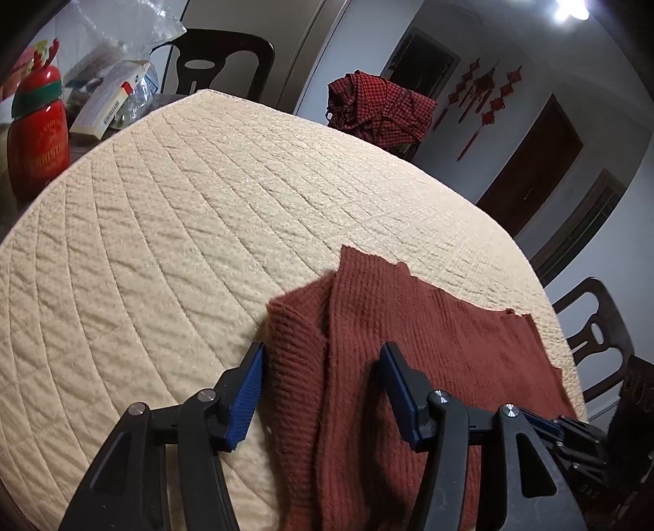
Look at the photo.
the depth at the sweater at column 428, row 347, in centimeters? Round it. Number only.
15
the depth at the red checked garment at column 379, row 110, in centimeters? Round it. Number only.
86
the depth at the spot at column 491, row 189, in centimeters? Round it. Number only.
190
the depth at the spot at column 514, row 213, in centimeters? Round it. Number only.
220
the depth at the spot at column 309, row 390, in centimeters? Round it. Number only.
11
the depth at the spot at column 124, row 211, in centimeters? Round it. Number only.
14
